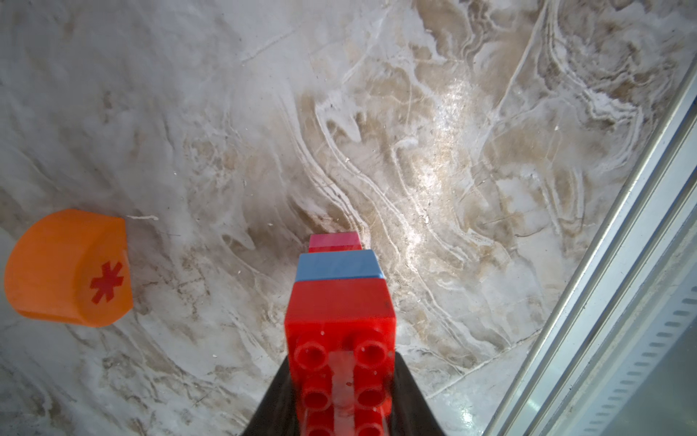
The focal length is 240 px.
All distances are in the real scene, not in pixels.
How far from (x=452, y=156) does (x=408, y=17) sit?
0.073 meters

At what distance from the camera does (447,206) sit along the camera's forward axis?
0.161 metres

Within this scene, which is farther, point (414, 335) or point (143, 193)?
point (414, 335)

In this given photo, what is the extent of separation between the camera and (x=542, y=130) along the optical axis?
0.487 feet

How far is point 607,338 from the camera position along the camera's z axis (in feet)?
0.709

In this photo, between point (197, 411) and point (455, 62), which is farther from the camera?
point (197, 411)

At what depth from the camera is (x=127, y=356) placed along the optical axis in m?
0.187

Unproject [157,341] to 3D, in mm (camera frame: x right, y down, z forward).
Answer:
(-140, 81, 183)

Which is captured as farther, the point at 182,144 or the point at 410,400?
the point at 182,144

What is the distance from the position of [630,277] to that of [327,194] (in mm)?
248

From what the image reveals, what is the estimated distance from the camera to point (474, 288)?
0.186 metres

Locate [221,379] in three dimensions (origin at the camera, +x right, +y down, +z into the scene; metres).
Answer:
(-0.101, 0.117, 0.201)

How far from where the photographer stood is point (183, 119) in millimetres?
133

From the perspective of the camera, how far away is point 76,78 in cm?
12.3

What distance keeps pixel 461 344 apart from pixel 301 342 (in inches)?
7.33

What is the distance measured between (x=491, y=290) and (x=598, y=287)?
90 millimetres

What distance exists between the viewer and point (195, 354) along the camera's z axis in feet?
0.623

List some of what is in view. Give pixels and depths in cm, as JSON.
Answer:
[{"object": "red asterisk", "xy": [108, 281], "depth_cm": 14.6}, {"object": "orange dome", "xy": [64, 269], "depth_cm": 12.4}]
